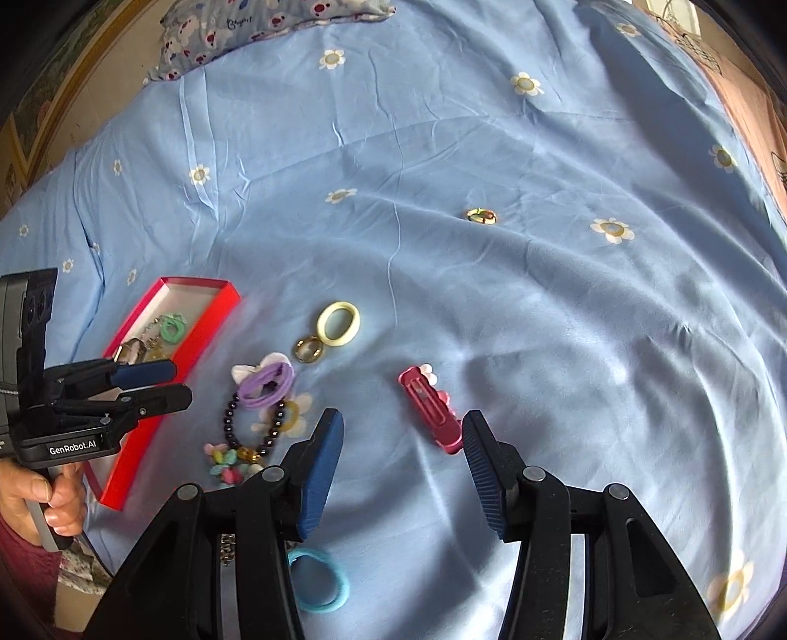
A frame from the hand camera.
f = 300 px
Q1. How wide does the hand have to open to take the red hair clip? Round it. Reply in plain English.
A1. 2 cm

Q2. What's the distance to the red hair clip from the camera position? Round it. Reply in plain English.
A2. About 18 cm.

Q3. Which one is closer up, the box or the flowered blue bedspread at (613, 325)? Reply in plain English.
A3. I'd say the flowered blue bedspread.

